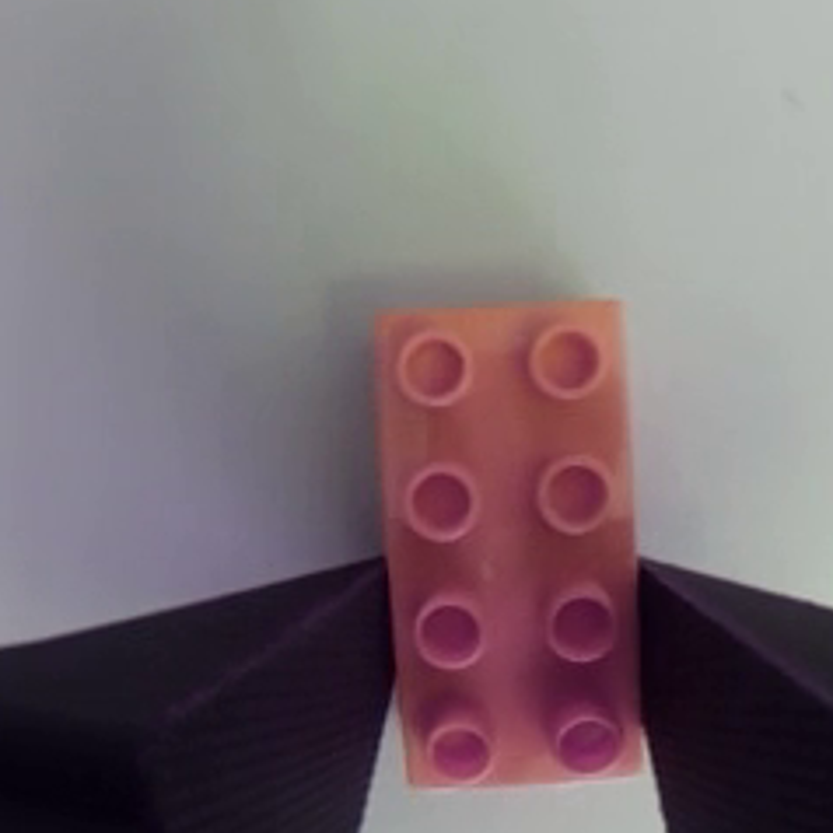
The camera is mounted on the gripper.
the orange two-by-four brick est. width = 3.0 cm.
